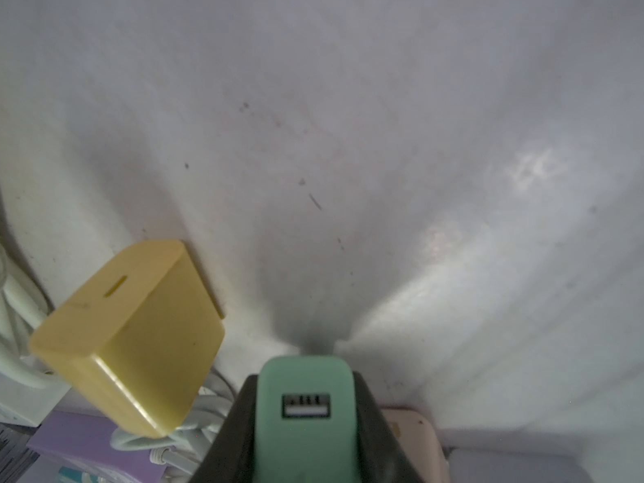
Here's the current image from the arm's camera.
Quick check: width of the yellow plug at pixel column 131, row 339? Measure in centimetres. approximately 4.8 centimetres
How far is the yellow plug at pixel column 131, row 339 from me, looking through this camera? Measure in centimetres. approximately 7.2 centimetres
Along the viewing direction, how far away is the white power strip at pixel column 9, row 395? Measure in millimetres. approximately 191 millimetres
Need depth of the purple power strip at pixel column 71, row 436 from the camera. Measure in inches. approximately 10.5 inches
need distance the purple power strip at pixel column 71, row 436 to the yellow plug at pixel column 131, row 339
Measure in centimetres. approximately 30.9 centimetres
